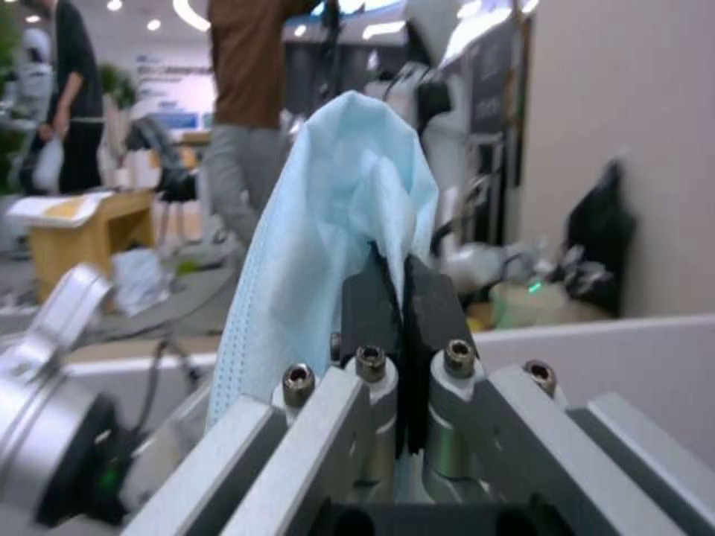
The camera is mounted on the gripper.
Query: Camera-to-point (491, 283) range?
Result: roughly 94.5 centimetres
Query: Is point (83, 415) farther from the camera than point (689, 59), or is it the other way around?
Result: point (689, 59)
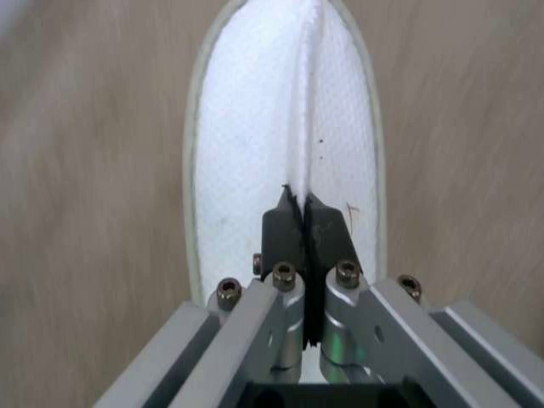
Query: Camera-to-point (510, 247) range?
Result: roughly 25.2 centimetres
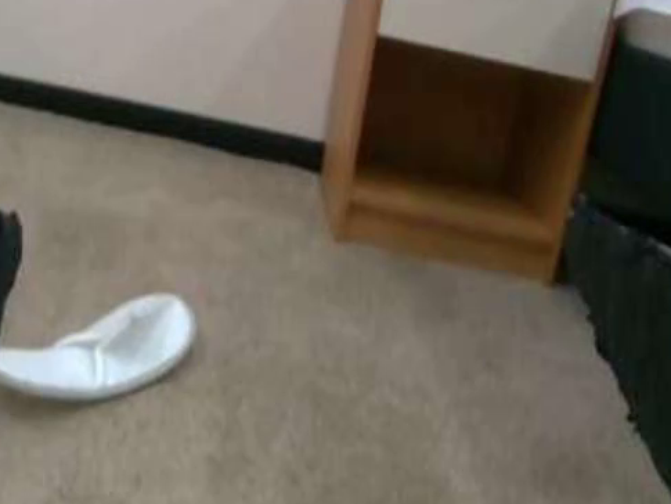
Query: Camera-to-point (509, 406) range?
Result: roughly 88.8 centimetres
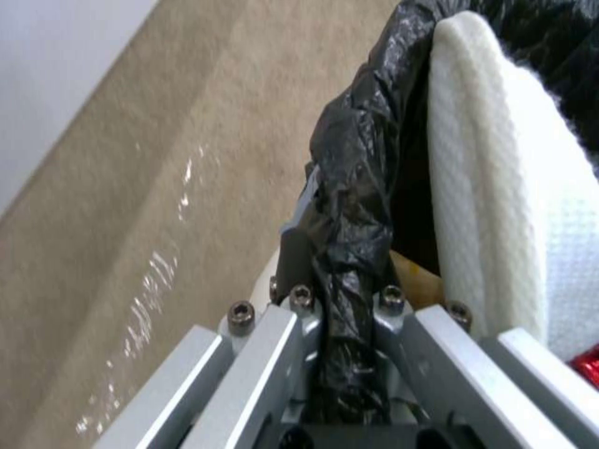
Query: Camera-to-point (273, 154) range?
Result: roughly 64.3 centimetres
